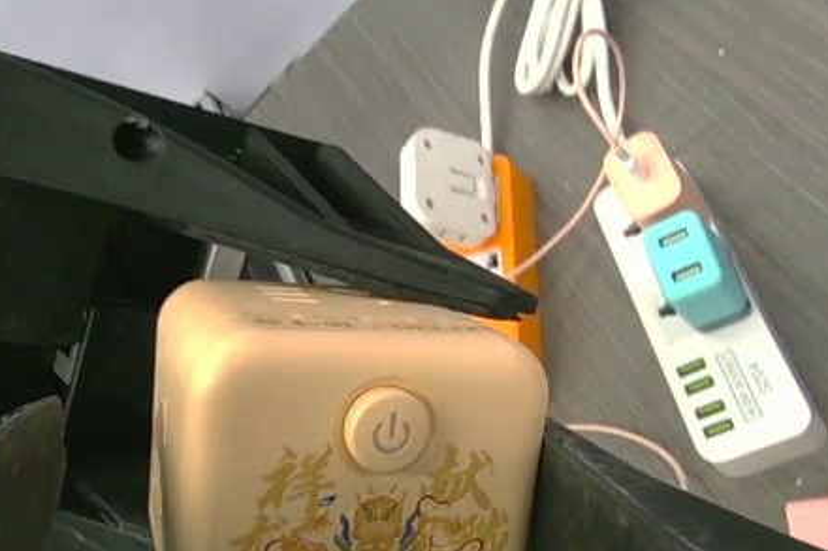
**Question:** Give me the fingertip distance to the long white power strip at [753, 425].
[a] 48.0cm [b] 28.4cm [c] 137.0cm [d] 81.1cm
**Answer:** [b] 28.4cm

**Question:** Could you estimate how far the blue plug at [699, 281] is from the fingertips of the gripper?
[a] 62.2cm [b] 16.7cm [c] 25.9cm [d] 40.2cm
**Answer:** [c] 25.9cm

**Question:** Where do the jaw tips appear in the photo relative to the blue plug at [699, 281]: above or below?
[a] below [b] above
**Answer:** [a] below

